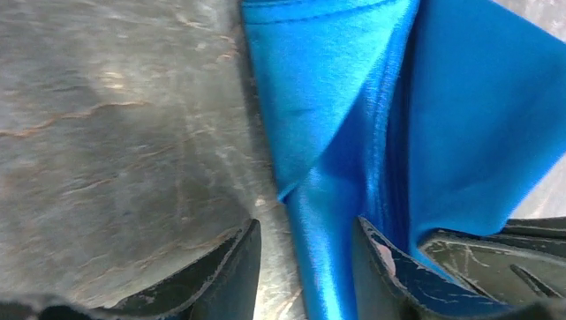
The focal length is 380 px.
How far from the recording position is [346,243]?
16.4cm

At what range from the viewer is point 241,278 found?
10.0cm

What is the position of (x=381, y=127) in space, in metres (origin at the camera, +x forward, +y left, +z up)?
(0.155, -0.041, 0.013)

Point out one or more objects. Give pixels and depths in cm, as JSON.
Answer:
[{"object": "blue cloth", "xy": [351, 73], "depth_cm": 13.6}]

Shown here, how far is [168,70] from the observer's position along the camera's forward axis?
0.115 metres

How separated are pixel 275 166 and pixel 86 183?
6.5 cm

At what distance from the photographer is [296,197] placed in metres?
0.150

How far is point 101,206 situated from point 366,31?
0.102 meters

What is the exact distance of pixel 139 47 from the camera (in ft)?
0.357

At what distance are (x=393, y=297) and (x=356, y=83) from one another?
8.6 cm

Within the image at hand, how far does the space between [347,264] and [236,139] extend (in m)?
0.078

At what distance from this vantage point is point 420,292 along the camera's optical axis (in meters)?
0.076

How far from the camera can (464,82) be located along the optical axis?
0.142 m

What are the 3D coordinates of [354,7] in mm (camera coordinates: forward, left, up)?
(127, -24, 50)

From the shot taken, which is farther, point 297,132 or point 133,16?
point 297,132

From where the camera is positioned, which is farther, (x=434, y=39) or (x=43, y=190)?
(x=434, y=39)

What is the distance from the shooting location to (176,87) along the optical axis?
0.118m

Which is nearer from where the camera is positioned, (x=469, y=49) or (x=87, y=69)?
(x=87, y=69)
